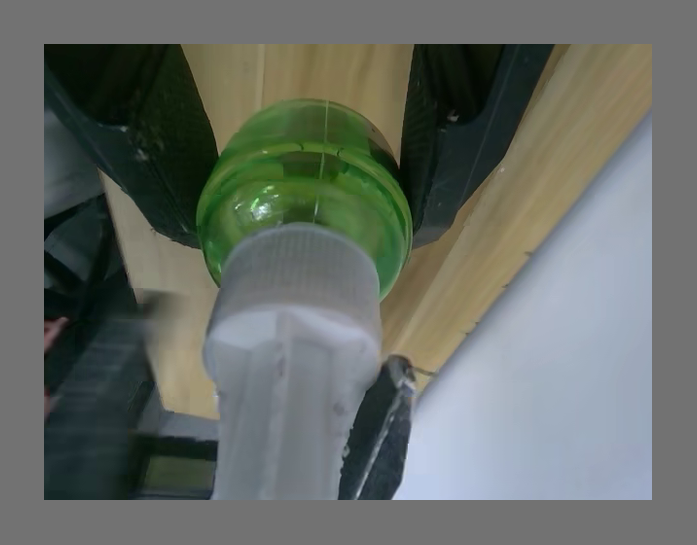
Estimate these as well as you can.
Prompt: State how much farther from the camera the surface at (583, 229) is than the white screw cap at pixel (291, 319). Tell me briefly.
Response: About 192 mm.

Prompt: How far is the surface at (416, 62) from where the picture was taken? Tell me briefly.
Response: Estimated at 67 mm.

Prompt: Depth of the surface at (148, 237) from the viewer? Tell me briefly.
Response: The depth is 277 mm.

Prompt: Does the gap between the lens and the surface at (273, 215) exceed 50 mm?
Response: Yep.

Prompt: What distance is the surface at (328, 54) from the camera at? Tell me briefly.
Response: Around 176 mm.

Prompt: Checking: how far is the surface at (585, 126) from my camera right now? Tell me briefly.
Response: 193 mm.

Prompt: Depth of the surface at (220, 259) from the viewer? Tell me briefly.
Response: It's 70 mm away.

